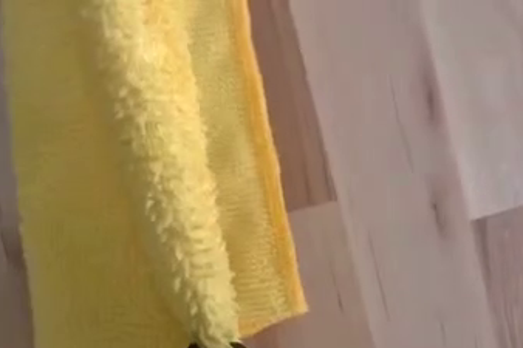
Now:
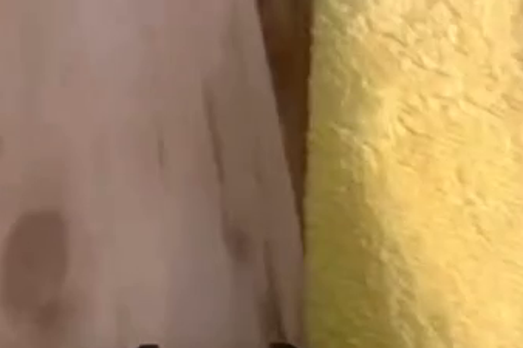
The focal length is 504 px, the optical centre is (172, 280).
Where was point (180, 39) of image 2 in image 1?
out of view
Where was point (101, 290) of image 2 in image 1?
out of view
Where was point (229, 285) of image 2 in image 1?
[14, 293]
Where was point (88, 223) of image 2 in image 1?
out of view
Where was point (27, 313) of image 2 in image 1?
out of view
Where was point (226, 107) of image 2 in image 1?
out of view
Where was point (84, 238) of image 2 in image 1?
out of view
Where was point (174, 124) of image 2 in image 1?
out of view
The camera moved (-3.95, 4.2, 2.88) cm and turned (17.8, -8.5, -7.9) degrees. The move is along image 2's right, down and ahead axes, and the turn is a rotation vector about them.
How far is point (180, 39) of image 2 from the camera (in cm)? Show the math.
Same point in image 1: out of view, so can't triangulate
Estimated depth ~ 12.8 cm
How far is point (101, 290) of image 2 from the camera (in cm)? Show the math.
Same point in image 1: out of view, so can't triangulate
Estimated depth ~ 11.2 cm
